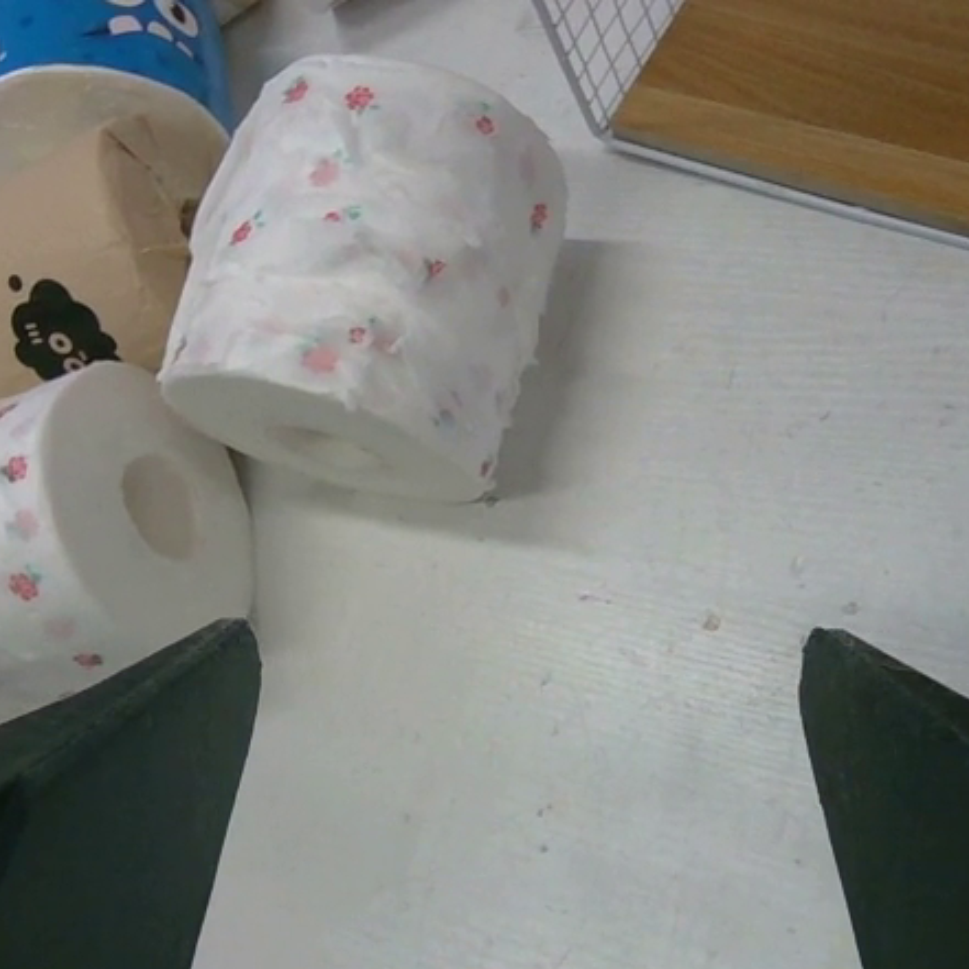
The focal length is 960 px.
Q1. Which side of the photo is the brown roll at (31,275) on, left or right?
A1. left

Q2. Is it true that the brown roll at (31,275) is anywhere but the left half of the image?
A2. no

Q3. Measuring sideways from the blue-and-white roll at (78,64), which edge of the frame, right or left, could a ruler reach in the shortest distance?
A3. left

